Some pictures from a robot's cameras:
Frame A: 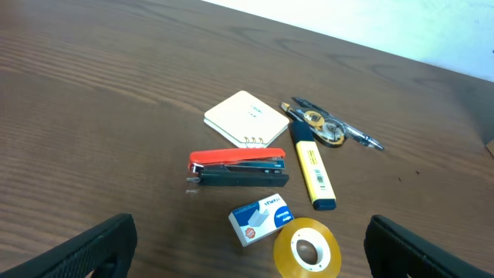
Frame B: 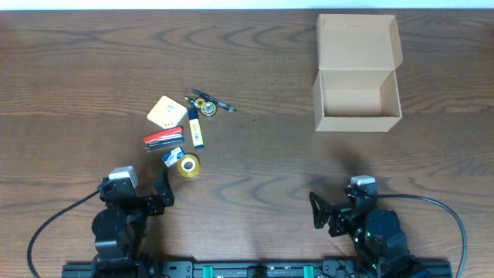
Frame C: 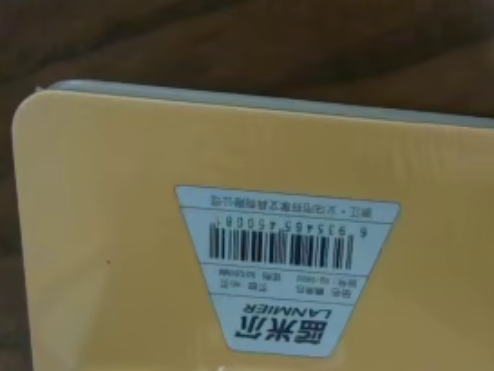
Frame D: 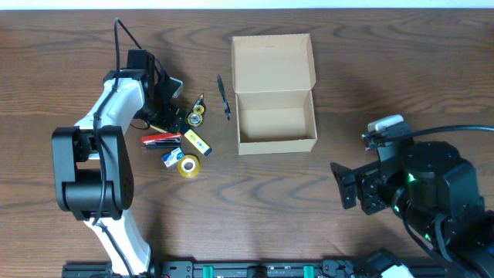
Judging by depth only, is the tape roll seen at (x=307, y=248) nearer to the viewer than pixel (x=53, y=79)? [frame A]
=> Yes
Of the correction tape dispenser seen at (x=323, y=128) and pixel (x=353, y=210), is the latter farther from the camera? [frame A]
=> No
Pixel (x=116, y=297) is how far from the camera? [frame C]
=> ~9.2 cm
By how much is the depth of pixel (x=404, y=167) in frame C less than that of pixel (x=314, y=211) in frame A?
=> 17.5 cm
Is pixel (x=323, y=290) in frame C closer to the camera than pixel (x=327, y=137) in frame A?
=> Yes
